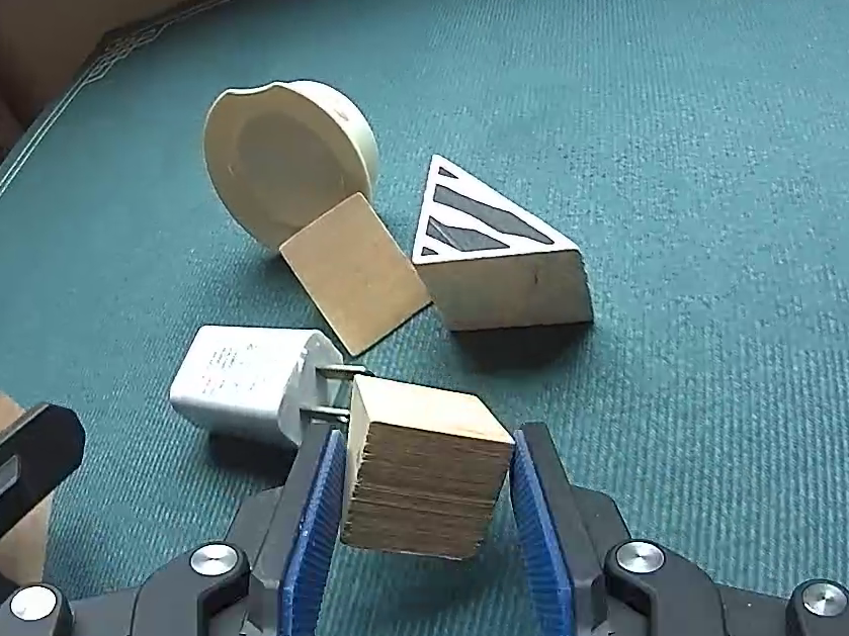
Determine the physical width of the pale wooden block at (x=347, y=258). -> ~29 mm
Need depth of the pale wooden block at (x=347, y=258) from the camera. -> ~181 mm
